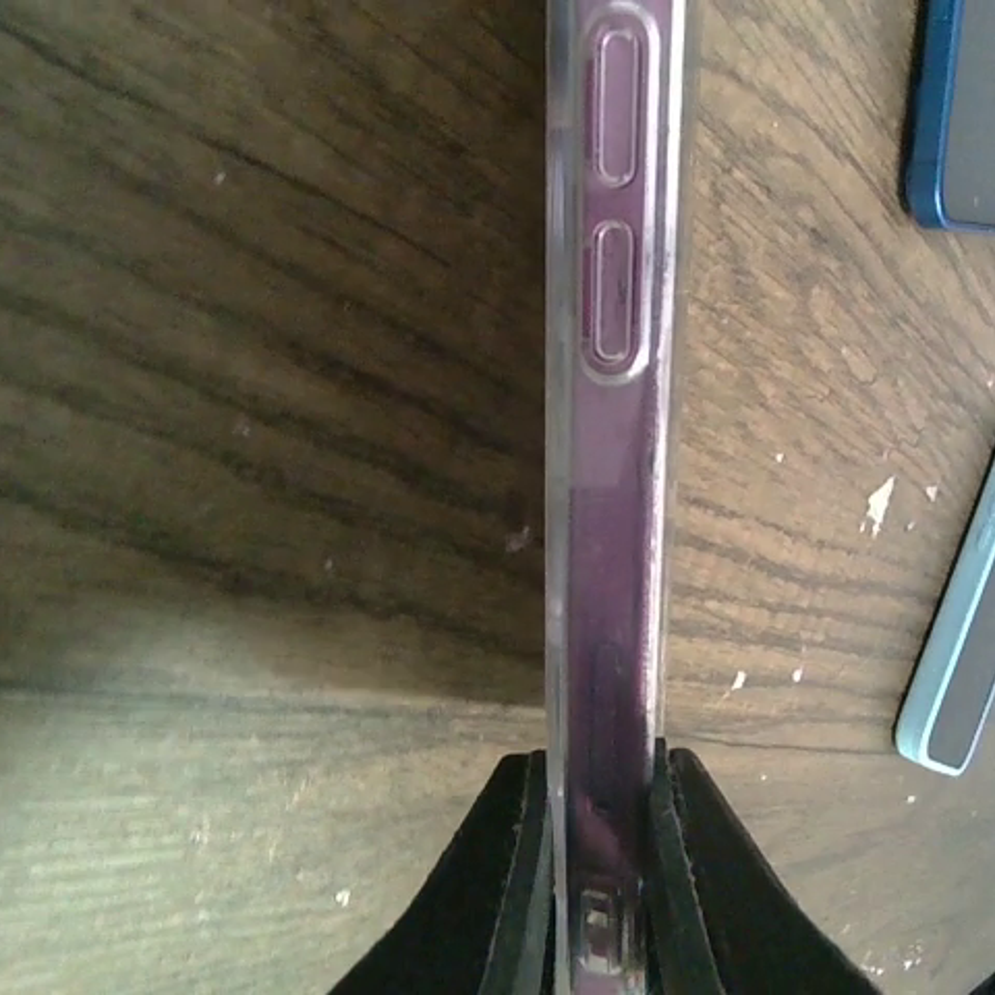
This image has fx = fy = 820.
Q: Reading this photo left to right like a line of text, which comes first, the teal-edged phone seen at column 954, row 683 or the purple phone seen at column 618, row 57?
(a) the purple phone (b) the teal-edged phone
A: a
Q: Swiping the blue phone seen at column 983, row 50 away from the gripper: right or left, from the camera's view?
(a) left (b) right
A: b
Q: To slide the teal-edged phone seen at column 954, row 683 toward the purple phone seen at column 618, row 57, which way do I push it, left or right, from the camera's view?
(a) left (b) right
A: a
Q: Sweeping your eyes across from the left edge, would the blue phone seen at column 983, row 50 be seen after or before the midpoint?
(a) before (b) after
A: b
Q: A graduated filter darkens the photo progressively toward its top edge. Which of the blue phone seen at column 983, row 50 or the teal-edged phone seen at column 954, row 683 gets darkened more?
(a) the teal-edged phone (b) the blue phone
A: b
